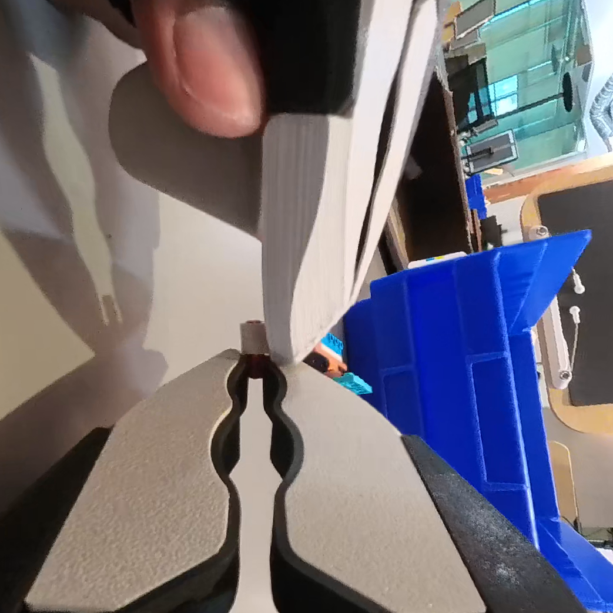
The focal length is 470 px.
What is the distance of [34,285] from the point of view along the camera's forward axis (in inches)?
4.58

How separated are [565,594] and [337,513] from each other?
3.4 cm

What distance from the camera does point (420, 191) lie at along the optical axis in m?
0.680

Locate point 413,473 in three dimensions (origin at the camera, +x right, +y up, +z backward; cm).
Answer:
(2.0, -3.1, -8.5)

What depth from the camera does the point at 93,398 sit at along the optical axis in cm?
12.3

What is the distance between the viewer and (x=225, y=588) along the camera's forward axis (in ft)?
0.213

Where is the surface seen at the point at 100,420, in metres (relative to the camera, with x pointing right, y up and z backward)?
(-0.058, -0.032, -0.124)

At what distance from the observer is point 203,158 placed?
0.347 ft

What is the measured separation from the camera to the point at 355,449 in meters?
0.090

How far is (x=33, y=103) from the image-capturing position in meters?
0.132

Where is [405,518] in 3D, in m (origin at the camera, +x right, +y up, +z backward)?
(0.016, -0.036, -0.075)

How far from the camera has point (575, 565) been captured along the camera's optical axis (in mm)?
312

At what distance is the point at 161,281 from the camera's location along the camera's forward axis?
0.164m
